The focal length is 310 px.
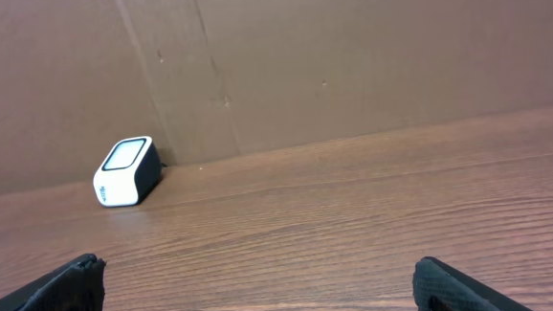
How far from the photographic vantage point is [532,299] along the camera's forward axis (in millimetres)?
261

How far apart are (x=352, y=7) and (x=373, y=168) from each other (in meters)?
0.272

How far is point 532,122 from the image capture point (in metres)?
0.524

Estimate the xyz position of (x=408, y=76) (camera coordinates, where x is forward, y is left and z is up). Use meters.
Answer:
(0.566, -0.237, 0.143)

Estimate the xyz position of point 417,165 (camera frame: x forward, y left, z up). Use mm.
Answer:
(481, -216, -15)

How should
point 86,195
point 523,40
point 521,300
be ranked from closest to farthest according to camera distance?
point 521,300
point 523,40
point 86,195

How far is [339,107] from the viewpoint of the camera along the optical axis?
0.601 metres

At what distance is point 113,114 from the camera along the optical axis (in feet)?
2.114

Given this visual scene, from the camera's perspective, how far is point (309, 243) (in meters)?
0.373

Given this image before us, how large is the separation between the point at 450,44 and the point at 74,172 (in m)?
0.834

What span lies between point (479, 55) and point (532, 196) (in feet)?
0.933

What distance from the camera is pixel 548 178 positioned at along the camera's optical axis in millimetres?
390

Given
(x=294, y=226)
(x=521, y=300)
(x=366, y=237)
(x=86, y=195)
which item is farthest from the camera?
(x=86, y=195)

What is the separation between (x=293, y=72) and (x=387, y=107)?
0.189 metres

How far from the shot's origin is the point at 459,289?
7.3cm

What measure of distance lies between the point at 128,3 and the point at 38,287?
0.600m

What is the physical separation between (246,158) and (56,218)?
0.379 meters

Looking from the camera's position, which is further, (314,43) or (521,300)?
(314,43)

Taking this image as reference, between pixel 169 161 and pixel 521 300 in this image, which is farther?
pixel 169 161

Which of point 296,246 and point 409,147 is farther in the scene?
point 409,147

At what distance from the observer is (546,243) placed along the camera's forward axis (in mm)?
306

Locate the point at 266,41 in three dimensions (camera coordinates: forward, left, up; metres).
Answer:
(0.557, 0.018, 0.204)

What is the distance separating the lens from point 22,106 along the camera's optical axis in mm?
656
